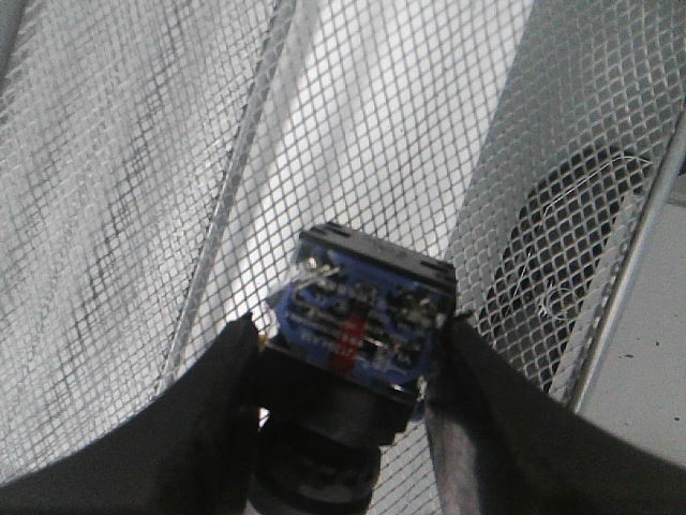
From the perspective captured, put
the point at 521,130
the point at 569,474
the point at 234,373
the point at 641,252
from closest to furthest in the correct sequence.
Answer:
the point at 569,474 → the point at 234,373 → the point at 641,252 → the point at 521,130

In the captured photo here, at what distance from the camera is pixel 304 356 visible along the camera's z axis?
0.356 ft

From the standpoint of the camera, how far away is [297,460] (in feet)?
0.341

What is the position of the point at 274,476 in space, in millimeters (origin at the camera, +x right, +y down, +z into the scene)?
(-14, 48, 105)

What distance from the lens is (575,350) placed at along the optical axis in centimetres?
15.3

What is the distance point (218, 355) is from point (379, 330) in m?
0.032

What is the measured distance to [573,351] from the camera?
0.502 ft

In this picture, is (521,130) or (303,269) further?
(521,130)

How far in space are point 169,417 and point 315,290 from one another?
0.040 meters

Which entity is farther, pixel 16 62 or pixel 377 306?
pixel 16 62

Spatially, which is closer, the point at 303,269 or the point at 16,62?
the point at 303,269

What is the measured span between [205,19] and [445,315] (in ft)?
0.573

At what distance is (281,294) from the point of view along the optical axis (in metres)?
0.113

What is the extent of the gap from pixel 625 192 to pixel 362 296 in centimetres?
9.3

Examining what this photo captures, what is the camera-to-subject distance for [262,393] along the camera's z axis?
11.1 cm

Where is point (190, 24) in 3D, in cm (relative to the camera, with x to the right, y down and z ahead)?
(-6.5, -8.8, 22.2)

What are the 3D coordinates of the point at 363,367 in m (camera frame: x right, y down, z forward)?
(0.004, 0.027, 0.106)

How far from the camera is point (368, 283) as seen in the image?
0.108 metres

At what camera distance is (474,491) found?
0.084 meters

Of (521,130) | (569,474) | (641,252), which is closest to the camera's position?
(569,474)

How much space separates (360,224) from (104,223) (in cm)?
11.3

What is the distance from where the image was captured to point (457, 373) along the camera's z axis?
98 millimetres
